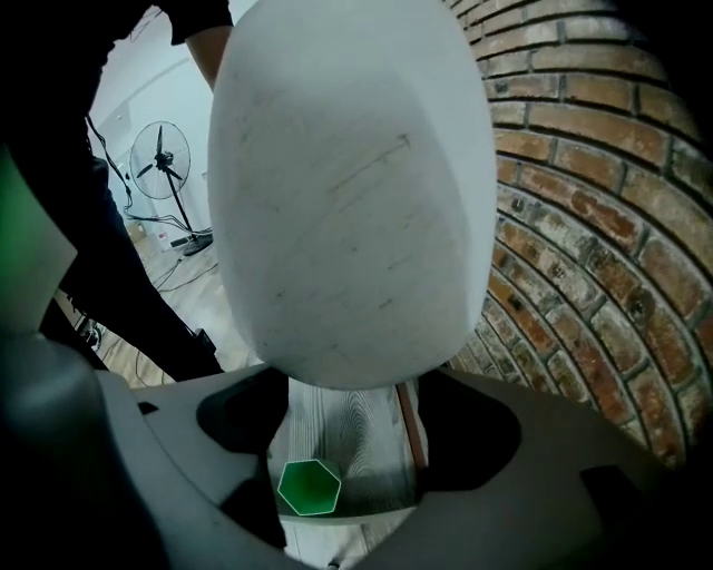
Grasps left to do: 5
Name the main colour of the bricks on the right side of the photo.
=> The bricks are mostly reddish-brown.
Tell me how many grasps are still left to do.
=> 5 grasps
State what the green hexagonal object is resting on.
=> It is resting on a surface with a grey wood-grain pattern.
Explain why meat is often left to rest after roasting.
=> Resting lets the juices settle back through the meat so that it stays moist when cut.
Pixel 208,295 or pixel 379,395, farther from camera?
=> pixel 208,295
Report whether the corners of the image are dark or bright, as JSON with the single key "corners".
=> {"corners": "dark"}
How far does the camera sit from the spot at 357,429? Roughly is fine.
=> 223mm
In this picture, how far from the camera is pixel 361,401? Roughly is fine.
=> 257mm
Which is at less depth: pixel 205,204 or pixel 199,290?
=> pixel 199,290
